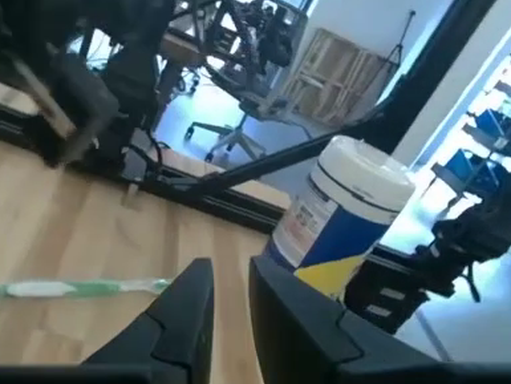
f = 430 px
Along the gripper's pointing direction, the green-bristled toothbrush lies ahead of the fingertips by 25.1cm.
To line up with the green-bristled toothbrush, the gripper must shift left.
